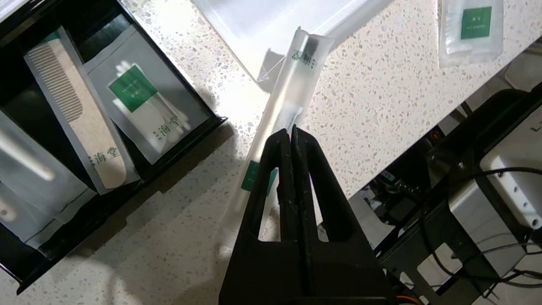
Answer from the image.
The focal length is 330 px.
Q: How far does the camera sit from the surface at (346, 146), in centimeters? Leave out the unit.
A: 33.2
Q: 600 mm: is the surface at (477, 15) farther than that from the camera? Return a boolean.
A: False
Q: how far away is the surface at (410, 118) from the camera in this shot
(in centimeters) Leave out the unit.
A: 34.1
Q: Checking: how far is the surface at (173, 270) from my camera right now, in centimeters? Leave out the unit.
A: 31.7
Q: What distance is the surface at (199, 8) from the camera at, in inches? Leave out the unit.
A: 11.6
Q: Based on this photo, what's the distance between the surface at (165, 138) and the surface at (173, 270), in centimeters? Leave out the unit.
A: 13.3
